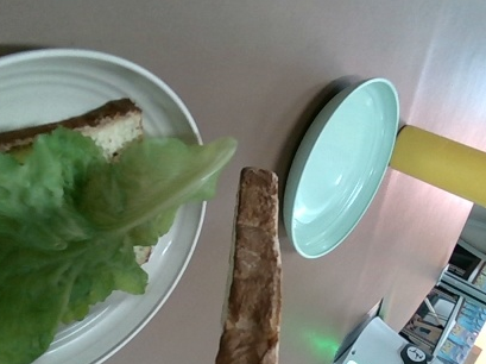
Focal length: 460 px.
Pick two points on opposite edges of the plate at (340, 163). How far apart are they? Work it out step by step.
Physical size ~ 19.0 cm
Opposite edges: (297, 249), (382, 78)
Apparent size = sqrt((382 - 297)**2 + (249 - 78)**2) = 191 px
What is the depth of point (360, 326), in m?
0.955
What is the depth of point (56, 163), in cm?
22.3
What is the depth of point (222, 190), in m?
0.374
